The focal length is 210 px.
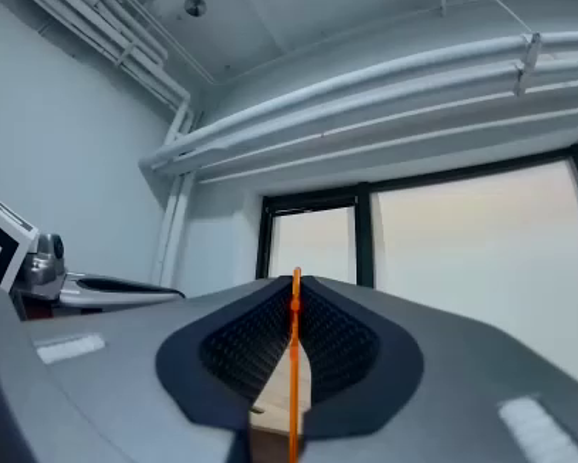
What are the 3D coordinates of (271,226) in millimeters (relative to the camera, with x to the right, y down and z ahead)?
(-151, -41, 1920)

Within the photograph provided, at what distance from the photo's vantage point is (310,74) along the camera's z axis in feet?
4.984

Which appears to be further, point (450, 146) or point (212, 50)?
point (212, 50)

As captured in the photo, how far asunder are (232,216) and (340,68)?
1538 millimetres

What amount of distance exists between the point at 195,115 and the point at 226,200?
3.926 ft

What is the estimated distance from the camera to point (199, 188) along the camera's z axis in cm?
213.9

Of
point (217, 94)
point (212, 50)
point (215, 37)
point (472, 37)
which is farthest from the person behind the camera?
point (217, 94)

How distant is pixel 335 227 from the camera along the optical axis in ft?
5.354

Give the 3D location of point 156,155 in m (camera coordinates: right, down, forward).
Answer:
(-1.213, -0.629, 1.706)

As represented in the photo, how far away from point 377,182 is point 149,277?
222.4 cm

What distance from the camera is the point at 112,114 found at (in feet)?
5.060

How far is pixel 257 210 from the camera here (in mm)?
1904

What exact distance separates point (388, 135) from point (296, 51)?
1.404 m

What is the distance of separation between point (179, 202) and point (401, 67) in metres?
2.001

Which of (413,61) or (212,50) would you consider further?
(212,50)

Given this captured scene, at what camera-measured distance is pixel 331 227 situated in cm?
165.0

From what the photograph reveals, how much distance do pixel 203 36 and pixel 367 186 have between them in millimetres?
2228

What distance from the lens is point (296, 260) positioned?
69.20 inches

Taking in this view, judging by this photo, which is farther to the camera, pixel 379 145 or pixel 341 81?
pixel 379 145

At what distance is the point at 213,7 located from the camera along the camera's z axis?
125.2 cm

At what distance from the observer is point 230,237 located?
5.763ft

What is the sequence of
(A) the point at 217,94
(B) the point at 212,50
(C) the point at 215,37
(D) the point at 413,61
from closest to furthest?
(D) the point at 413,61 < (C) the point at 215,37 < (B) the point at 212,50 < (A) the point at 217,94

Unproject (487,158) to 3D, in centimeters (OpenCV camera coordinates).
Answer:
(127.7, -39.4, 99.6)
